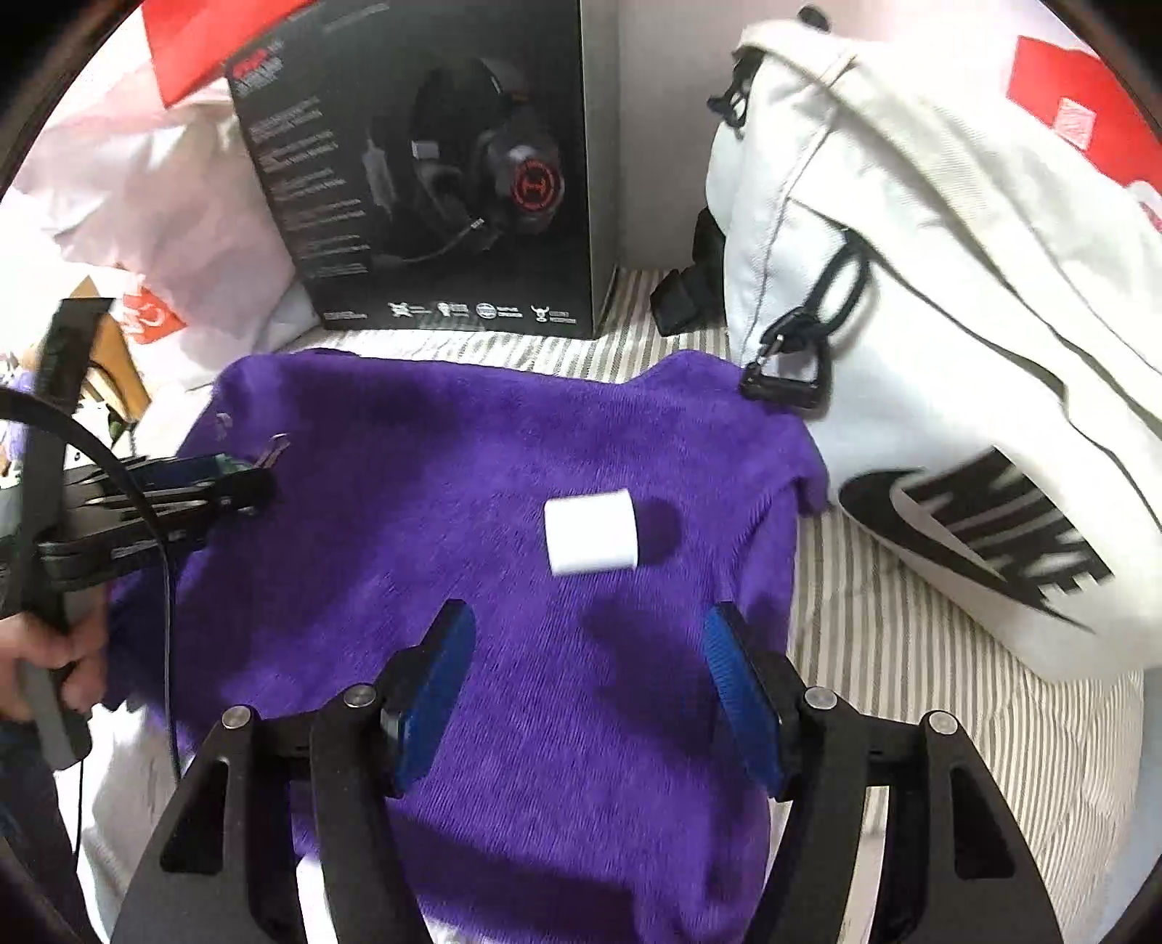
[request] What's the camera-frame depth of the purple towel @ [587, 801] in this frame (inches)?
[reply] Estimated at 5.1 inches.
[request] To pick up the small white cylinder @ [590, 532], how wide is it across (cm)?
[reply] Something like 3.2 centimetres.
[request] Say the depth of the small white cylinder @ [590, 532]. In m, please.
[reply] The depth is 0.157 metres.
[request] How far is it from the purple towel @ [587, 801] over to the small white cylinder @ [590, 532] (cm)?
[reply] It's about 9.8 centimetres.
